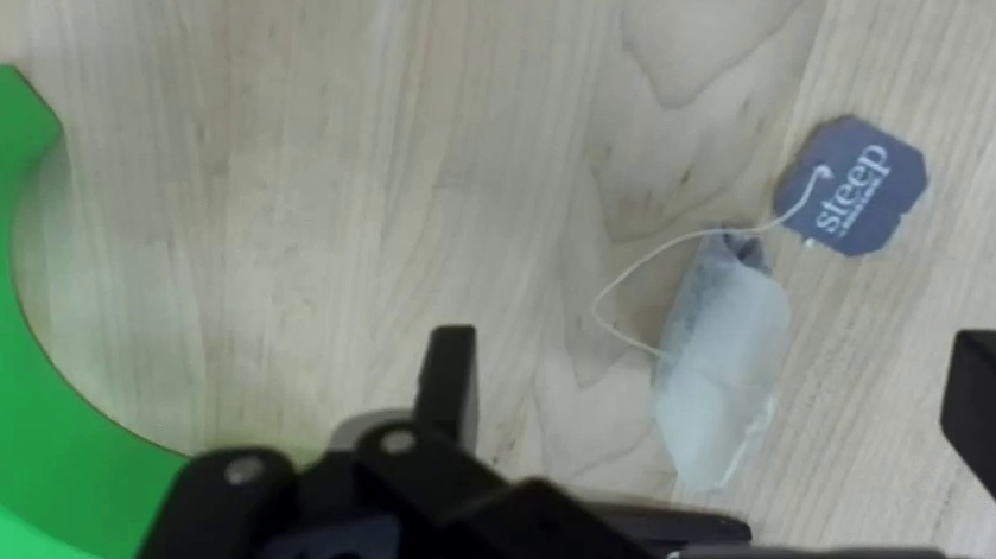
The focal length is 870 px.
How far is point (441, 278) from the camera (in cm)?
21.1
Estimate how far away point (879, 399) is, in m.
0.214
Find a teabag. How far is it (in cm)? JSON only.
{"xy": [722, 342], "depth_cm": 18.1}
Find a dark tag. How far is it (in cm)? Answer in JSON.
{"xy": [870, 179], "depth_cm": 19.1}
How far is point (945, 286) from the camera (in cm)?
20.1
